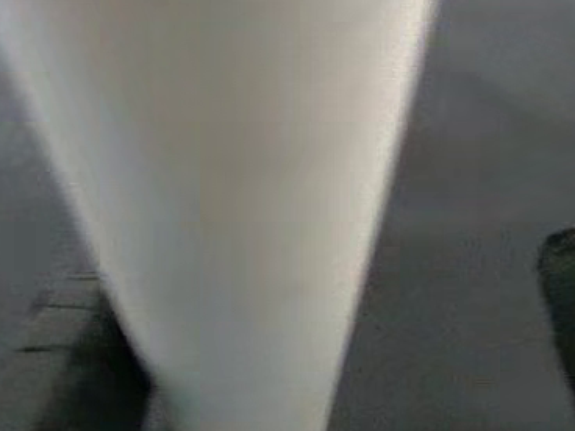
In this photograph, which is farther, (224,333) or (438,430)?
(438,430)

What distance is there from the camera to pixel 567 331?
3.46 inches

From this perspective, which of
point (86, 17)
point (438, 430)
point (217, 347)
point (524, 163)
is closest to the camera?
point (86, 17)

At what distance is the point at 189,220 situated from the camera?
0.06 meters

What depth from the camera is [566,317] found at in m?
0.09

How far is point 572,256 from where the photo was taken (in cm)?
9.0

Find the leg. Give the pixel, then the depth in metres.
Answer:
[239,135], 0.051 metres

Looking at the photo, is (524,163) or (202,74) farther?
(524,163)

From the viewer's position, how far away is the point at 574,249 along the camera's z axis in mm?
91

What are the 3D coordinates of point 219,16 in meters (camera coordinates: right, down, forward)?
(-0.005, -0.014, 0.045)

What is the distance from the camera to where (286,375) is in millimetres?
74

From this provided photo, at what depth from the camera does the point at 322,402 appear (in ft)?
0.29

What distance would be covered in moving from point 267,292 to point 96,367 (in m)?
0.02

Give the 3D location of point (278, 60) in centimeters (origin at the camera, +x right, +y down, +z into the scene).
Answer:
(-0.1, -1.2, 4.8)

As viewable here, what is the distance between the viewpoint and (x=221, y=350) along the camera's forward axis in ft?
0.22

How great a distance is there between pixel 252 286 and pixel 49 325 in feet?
0.09
